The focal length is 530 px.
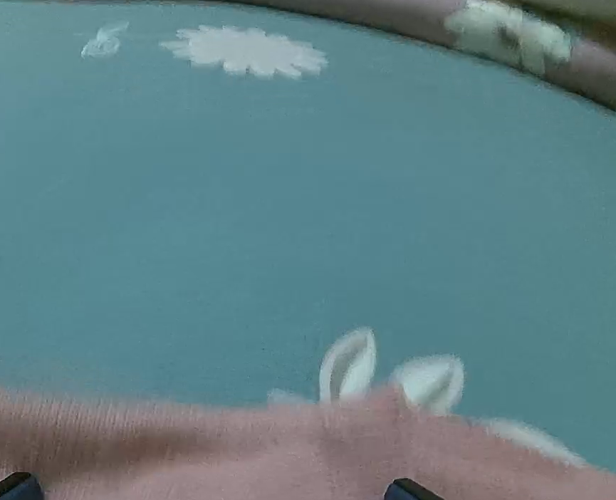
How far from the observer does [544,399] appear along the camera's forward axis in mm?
186

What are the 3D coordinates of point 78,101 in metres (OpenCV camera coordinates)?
(-0.153, -0.109, 0.336)

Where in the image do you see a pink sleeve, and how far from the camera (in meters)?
(305, 481), 0.138 meters

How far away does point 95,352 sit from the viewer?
0.552ft

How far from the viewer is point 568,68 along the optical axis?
60.4cm

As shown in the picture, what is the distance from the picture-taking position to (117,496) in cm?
12.5

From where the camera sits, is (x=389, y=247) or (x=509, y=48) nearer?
(x=389, y=247)

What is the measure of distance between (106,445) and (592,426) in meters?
0.178

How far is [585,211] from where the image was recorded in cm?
32.6

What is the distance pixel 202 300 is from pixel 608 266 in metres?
0.230

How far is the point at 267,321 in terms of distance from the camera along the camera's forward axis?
193 millimetres

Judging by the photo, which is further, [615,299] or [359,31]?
[359,31]

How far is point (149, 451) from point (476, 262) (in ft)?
0.578

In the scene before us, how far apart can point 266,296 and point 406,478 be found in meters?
0.090

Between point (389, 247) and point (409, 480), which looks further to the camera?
point (389, 247)

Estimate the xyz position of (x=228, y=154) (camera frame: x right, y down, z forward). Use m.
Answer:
(-0.043, -0.054, 0.292)

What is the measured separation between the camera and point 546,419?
17.9cm

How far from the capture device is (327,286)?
0.703 feet
